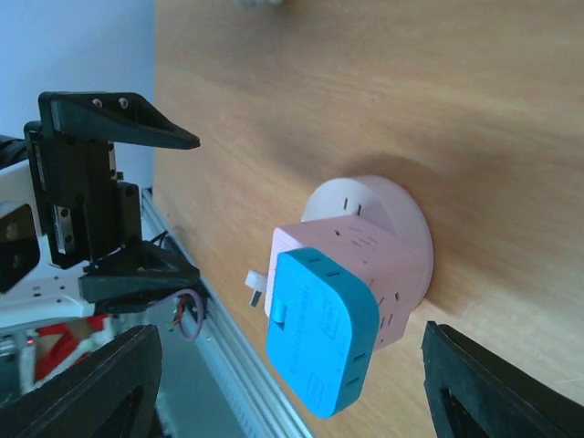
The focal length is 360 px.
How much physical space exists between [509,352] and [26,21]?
0.81 metres

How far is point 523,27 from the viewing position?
16.5 cm

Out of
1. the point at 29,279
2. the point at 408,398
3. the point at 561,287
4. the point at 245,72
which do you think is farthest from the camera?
the point at 29,279

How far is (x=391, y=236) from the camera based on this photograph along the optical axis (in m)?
0.20

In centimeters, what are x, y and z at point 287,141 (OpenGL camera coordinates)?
(-0.1, 6.9, -33.3)

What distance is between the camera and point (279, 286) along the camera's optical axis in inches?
6.67

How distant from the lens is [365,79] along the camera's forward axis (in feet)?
0.81

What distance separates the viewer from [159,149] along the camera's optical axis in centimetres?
69.9

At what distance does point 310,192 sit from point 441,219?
127mm

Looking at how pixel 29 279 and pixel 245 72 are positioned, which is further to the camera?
pixel 29 279

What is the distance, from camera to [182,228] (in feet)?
2.07

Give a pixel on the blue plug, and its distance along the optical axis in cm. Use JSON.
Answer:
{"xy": [319, 338], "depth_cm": 14.8}

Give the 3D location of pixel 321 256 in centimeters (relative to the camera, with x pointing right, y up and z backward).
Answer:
(1.5, -1.8, -16.2)

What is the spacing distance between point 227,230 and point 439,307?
30.4cm

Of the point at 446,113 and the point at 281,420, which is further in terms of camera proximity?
the point at 281,420

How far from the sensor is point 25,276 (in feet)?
0.68

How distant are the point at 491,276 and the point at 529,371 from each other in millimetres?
49

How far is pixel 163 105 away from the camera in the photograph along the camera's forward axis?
0.65 m
